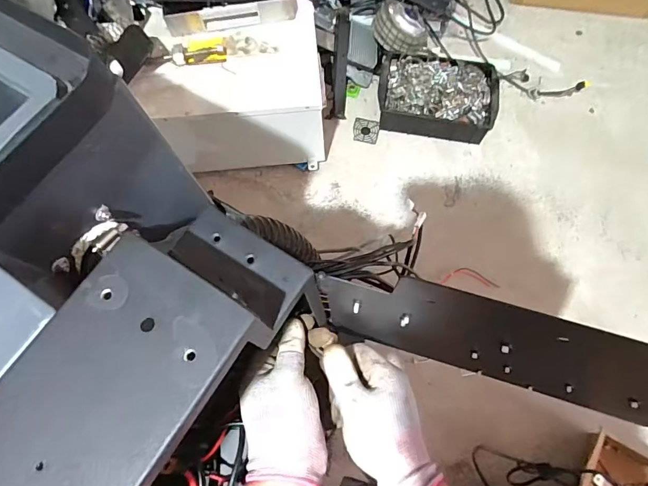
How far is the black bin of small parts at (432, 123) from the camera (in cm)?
88.4
